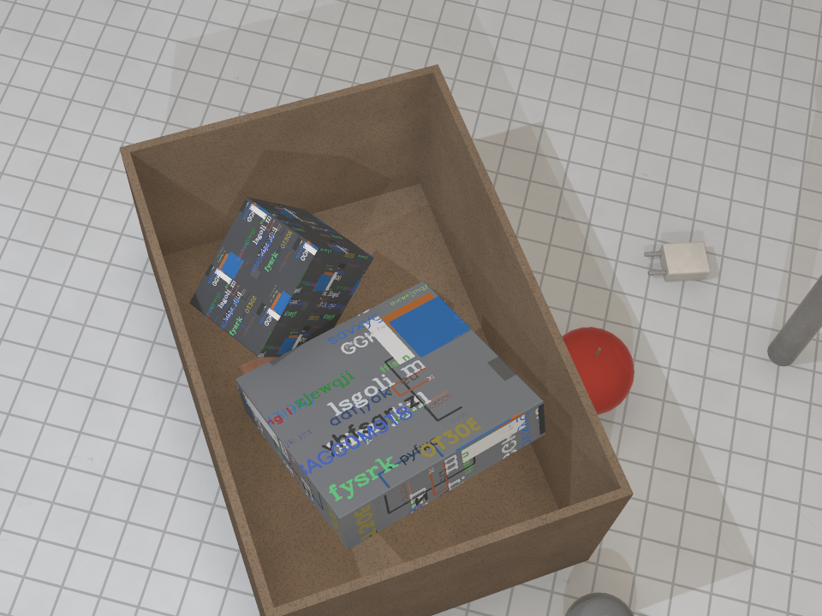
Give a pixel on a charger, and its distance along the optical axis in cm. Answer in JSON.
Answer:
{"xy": [682, 261], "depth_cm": 111.9}

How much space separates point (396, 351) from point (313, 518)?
0.559ft

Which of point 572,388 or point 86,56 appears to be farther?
point 86,56

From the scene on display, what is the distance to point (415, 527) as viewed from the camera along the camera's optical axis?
1.013 m

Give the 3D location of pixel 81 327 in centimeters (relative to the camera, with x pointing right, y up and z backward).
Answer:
(-28.1, -1.6, -107.8)

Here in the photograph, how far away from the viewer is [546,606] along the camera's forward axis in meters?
0.993

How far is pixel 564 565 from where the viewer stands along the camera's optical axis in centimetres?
99.5

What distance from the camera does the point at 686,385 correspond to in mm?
1086

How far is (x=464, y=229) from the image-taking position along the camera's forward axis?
1056 millimetres

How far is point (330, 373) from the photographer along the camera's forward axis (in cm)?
92.7

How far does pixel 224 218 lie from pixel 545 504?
14.41 inches

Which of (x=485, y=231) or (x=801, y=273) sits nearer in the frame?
(x=485, y=231)

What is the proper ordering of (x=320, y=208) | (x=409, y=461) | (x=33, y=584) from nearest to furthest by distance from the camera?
(x=409, y=461) < (x=33, y=584) < (x=320, y=208)

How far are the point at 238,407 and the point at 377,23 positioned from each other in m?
0.425

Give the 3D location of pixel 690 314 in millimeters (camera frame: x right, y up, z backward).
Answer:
(248, -6, -1117)

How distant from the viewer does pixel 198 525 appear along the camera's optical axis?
1.006 meters

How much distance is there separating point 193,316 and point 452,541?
29.5cm

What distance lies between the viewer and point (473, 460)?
880 mm
